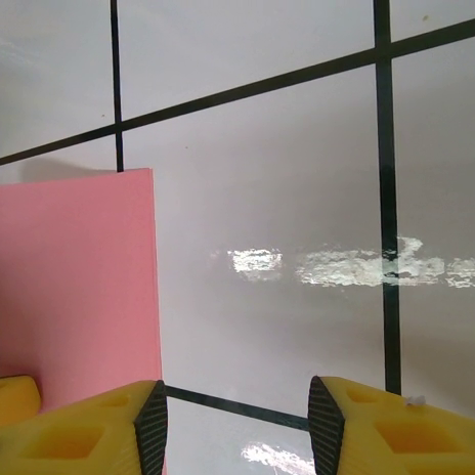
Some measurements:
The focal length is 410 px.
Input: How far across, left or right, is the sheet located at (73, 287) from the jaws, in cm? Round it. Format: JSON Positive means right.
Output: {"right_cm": -7}
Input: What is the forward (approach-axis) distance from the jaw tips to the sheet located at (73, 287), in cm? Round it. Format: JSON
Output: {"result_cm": 7}
